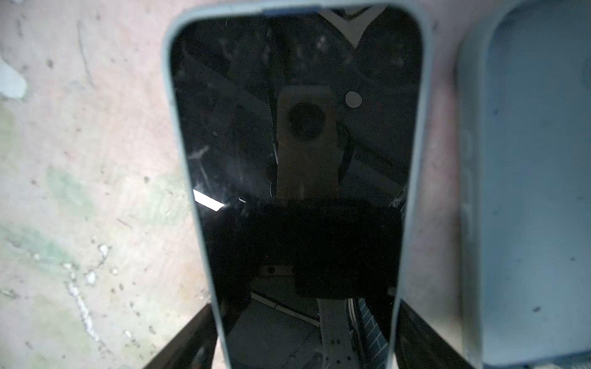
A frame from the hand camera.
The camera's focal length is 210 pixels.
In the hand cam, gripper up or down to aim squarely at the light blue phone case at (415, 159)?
up
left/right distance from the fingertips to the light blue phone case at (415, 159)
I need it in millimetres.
right by 43 mm
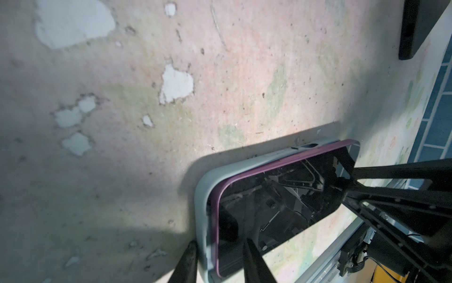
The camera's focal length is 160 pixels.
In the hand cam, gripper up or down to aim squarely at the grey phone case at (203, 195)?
up
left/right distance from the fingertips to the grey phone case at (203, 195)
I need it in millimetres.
left by 7 mm
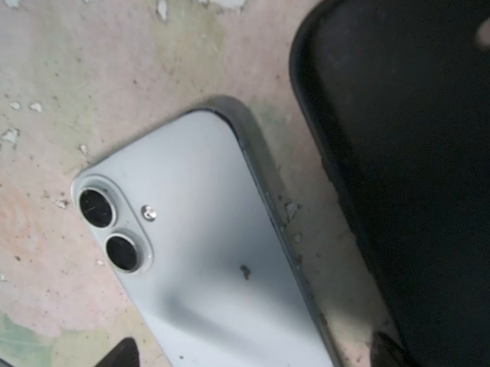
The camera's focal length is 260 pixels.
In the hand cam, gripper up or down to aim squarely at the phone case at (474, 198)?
up
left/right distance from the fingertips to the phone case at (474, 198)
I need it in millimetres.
right by 62 mm
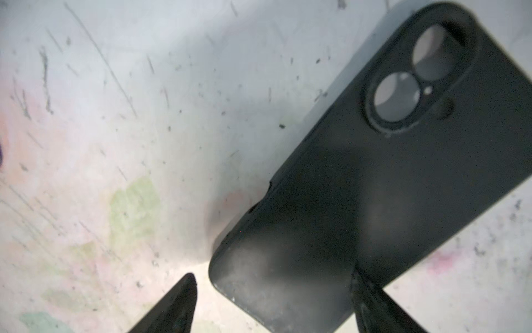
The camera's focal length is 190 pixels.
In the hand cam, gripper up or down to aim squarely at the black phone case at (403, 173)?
up
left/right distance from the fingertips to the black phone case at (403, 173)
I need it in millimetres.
right by 57 mm
